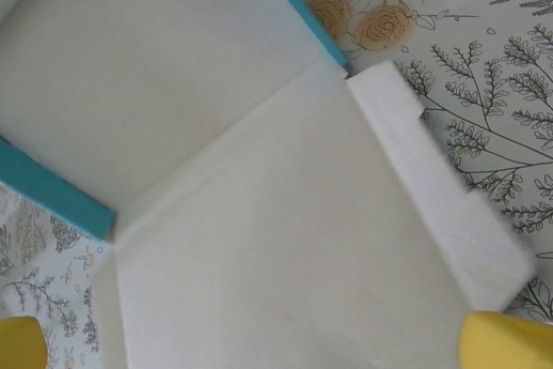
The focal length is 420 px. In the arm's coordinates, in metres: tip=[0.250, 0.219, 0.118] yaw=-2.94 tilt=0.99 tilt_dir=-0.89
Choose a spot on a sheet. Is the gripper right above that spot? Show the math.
Sheet: pixel (35, 265)
Going straight down, the gripper lands at: (397, 338)
Offset right in the image ~ -0.296 m
Offset up in the image ~ 0.067 m
Image right, in the arm's axes = (cos(yaw), sin(yaw)) = (cos(-2.94), sin(-2.94)) = (-0.980, -0.200)
Image up, in the arm's axes = (-sin(yaw), cos(yaw)) = (0.200, -0.980)
Move = offset right * image right + offset up * image up = -0.296 * (-0.980, -0.200) + 0.067 * (0.200, -0.980) = (0.303, -0.006) m
Target = tip + move = (0.250, 0.219) + (0.303, -0.006) = (0.553, 0.213) m
Distance to move = sqrt(0.303**2 + (-0.006)**2) = 0.303 m
Lined up (within 0.02 m)? 0.303 >= 0.02, so no
